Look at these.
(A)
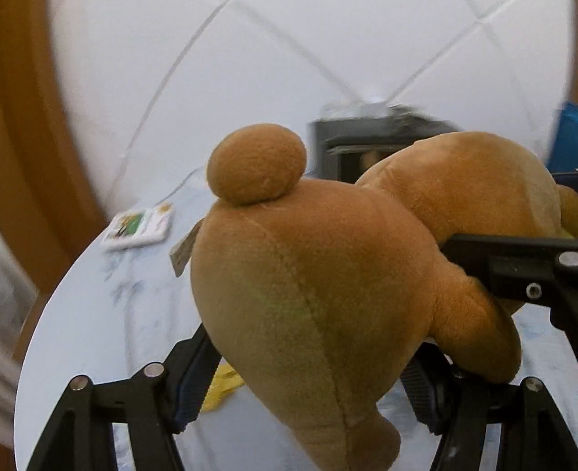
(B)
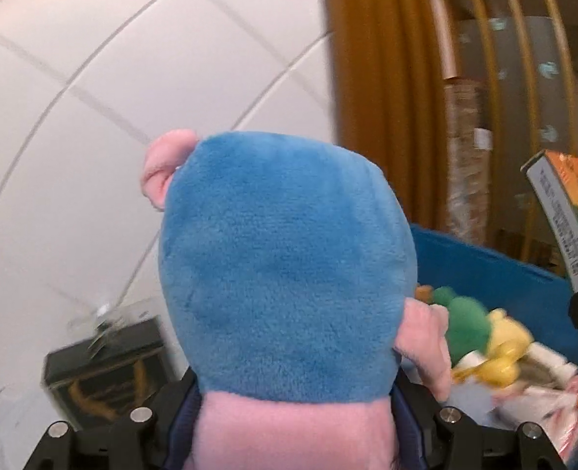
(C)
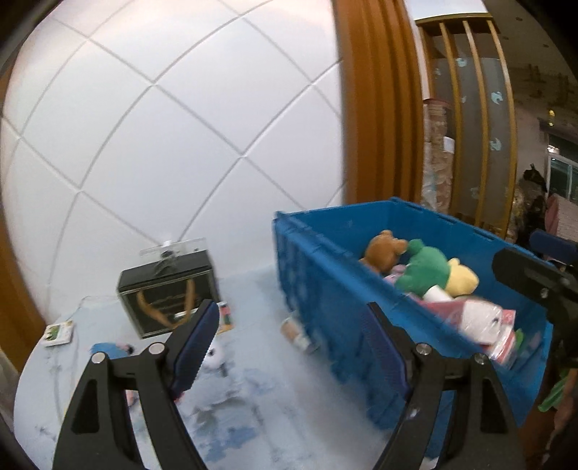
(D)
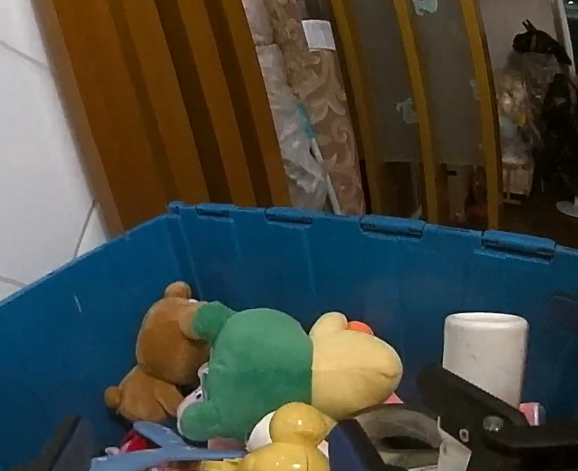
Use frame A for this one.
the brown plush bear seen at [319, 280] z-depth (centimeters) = 6
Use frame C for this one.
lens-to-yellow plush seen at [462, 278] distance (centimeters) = 37
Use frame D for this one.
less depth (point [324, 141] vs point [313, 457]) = point [313, 457]
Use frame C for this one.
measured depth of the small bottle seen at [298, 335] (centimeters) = 50
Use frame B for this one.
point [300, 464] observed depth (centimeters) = 6
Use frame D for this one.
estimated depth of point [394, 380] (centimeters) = 34
